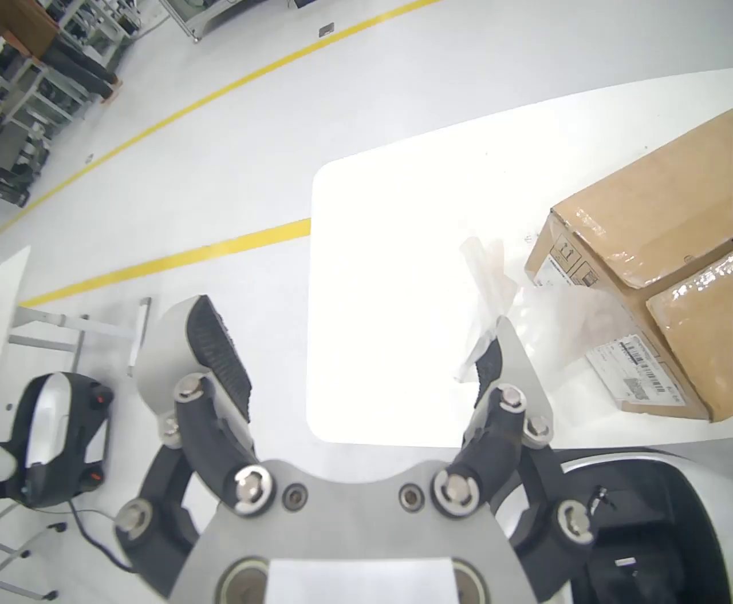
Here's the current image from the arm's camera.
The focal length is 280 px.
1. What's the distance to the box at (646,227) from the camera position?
Somewhere near 24.1 centimetres.
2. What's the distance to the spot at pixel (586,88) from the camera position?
Somewhere near 110.6 centimetres.
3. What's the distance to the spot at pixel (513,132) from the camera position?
Somewhere near 48.9 centimetres.
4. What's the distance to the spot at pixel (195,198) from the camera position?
Somewhere near 177.3 centimetres.
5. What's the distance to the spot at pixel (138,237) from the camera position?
Somewhere near 188.0 centimetres.
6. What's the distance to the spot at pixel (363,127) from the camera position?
Somewhere near 145.3 centimetres.
